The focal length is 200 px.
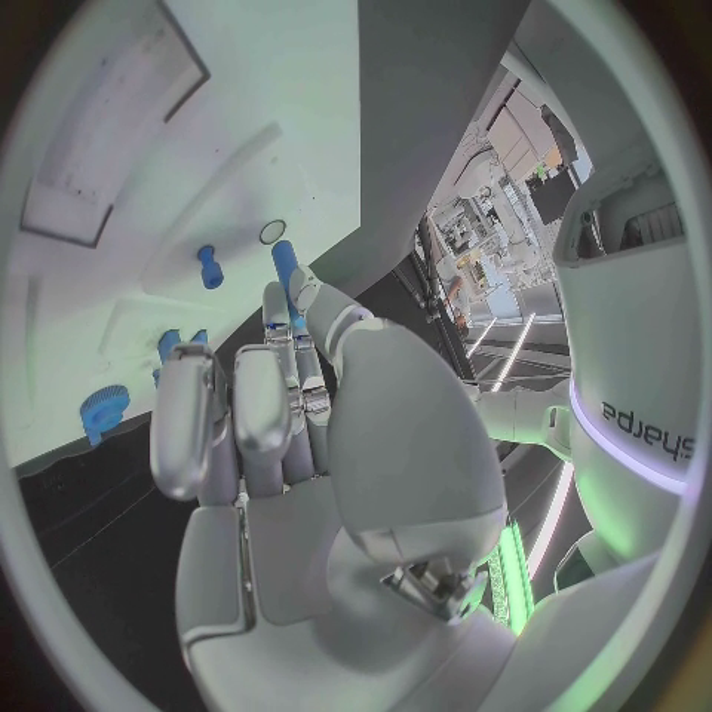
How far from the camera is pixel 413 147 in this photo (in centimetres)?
14.9

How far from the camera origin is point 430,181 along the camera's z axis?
0.234 meters

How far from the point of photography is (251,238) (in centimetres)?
12.8

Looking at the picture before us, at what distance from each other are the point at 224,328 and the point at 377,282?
55.6 cm

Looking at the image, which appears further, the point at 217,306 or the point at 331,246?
the point at 331,246

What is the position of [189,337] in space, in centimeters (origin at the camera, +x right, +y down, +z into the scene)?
(-15.8, -1.4, 16.1)

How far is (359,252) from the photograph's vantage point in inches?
12.56

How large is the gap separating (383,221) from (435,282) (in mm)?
456

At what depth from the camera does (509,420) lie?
34.1 cm

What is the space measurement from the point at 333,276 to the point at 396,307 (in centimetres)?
40.8

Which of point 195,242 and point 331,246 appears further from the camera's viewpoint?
point 331,246

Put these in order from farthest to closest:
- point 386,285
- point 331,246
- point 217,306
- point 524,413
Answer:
point 386,285 → point 524,413 → point 331,246 → point 217,306

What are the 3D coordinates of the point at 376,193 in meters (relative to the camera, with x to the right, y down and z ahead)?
(0.029, -0.140, 0.189)

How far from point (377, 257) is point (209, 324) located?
34.5 cm

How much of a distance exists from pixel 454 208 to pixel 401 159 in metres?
3.317

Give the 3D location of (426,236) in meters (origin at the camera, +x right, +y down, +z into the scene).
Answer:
(0.255, -0.316, 0.593)

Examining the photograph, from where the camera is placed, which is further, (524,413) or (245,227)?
(524,413)

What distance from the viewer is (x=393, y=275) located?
686mm

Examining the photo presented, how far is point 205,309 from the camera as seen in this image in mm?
154

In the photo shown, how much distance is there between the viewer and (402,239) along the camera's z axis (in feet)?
1.374

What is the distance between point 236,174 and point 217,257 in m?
0.054

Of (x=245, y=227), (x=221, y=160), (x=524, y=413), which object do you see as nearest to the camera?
(x=221, y=160)

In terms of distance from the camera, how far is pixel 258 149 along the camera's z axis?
77mm
